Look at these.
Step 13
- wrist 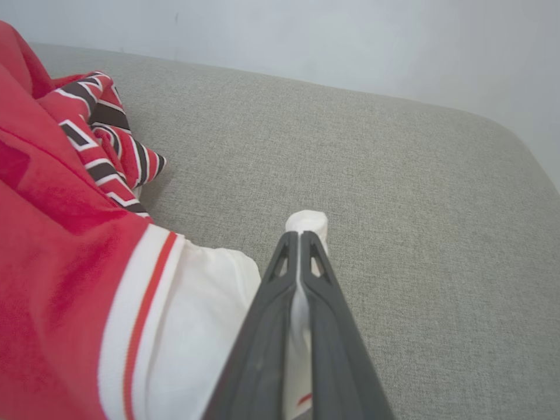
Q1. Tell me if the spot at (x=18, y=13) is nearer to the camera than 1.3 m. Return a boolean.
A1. true

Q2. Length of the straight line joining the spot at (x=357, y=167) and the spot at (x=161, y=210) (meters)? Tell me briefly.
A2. About 0.154 m, straight-line.

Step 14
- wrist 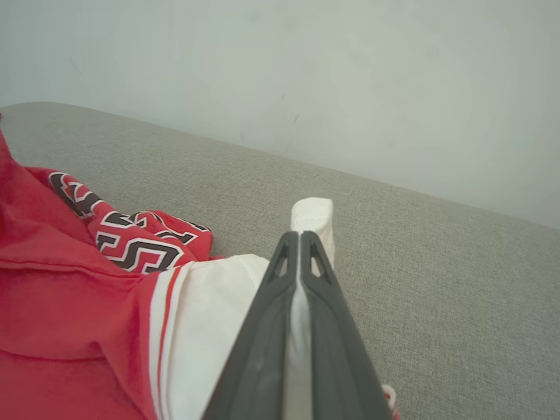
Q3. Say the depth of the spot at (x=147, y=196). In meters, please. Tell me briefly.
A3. It's roughly 0.296 m from the lens.

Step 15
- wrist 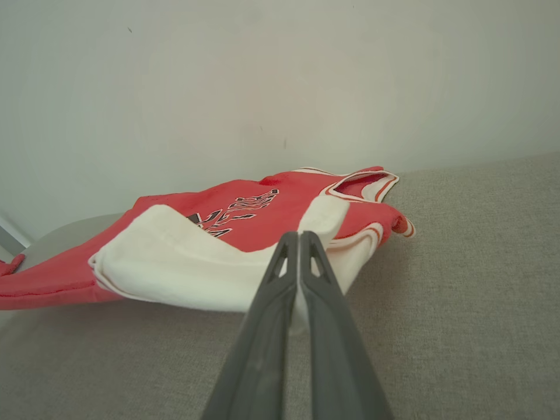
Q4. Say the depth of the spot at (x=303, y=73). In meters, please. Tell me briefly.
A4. Somewhere near 0.417 m.

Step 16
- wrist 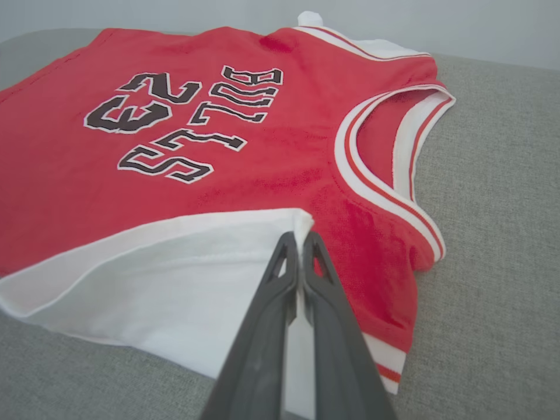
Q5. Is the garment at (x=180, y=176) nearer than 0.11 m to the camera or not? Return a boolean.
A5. false

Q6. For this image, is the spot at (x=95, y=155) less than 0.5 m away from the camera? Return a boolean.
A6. true

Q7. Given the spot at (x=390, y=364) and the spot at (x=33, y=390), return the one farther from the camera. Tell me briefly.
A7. Farther: the spot at (x=33, y=390)

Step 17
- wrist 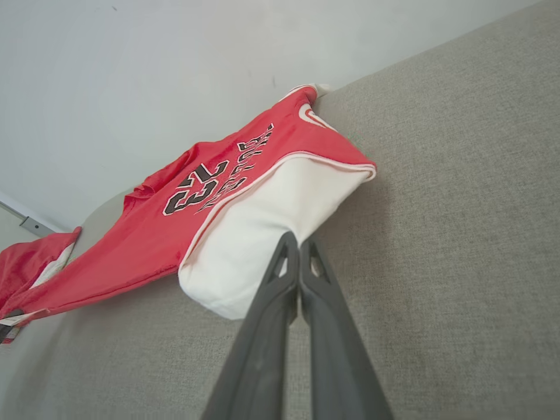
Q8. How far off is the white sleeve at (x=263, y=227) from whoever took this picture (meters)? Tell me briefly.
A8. About 0.144 m from the camera.

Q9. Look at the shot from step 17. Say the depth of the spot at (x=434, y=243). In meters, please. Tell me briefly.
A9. 0.151 m, roughly.

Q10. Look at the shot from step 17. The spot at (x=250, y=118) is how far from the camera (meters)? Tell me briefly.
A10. The camera is 0.619 m from the spot at (x=250, y=118).

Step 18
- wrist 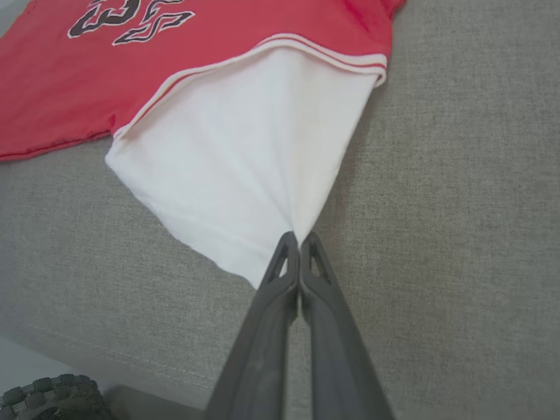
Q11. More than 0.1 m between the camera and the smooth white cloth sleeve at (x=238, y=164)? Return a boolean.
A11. true

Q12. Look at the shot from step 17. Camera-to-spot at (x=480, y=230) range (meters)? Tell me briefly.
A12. It's about 0.140 m away.

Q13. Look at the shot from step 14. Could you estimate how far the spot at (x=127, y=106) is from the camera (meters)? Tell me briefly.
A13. It's about 0.688 m away.

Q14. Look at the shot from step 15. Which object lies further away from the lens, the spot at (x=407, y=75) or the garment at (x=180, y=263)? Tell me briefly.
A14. The spot at (x=407, y=75), by depth.

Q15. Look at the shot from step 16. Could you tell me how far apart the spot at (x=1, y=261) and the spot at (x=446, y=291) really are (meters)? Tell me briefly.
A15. Just about 0.257 m.

